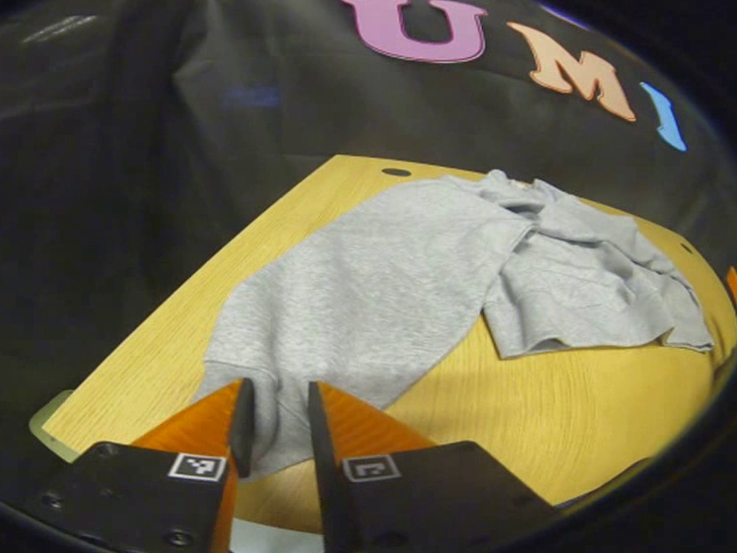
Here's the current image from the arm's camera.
**Question:** Figure out the depth difference between the spot at pixel (282,140) and the closer spot at pixel (355,346)
I need it in cm.
**Answer:** 47.7

**Question:** Figure out the depth difference between the spot at pixel (468,146) and the closer spot at pixel (321,43)
I need it in cm.
**Answer:** 19.6

**Question:** Figure out the depth difference between the spot at pixel (495,129) and the closer spot at pixel (117,359)
I need it in cm.
**Answer:** 50.3

**Question:** Give the depth of the spot at pixel (395,88) relative to the camera. I need it in cm.
**Answer:** 58.1

